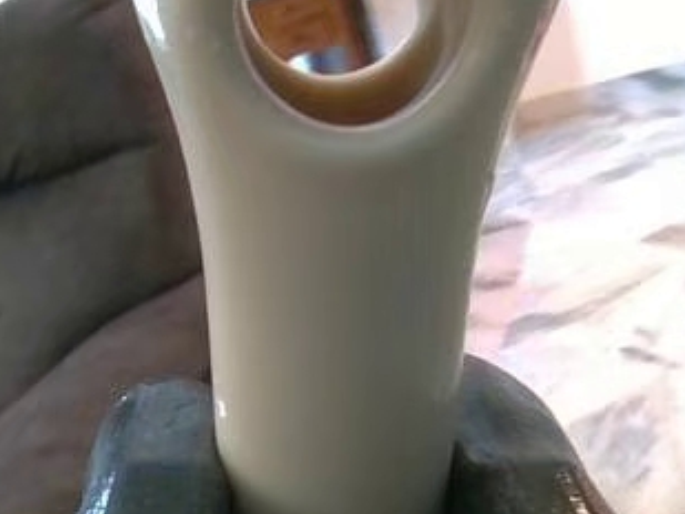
Query: what depth is the broom handle seen at (344, 278) at
Answer in a sentence.
Result: The broom handle seen at (344, 278) sits 6.4cm from the camera.
Query: What distance separates point (233, 134) from the broom handle seen at (344, 278)? Answer in a sentence.
Result: The segment joining point (233, 134) and the broom handle seen at (344, 278) has a length of 1.2cm.
Query: How far is point (371, 455) from where the picture was taken? Answer in a sentence.
Result: Point (371, 455) sits 7.0cm from the camera.
Query: what is distance of point (218, 297) to the camera
Answer in a sentence.
Result: The camera's distance to point (218, 297) comes out to 6.9cm.
Query: Given 3.8cm, is point (335, 375) nearer the camera than that?
Result: no
Query: Point (335, 375) is how far from point (406, 224)? Answer in a sentence.
Result: The 3D distance between point (406, 224) and point (335, 375) comes to 1.2cm.
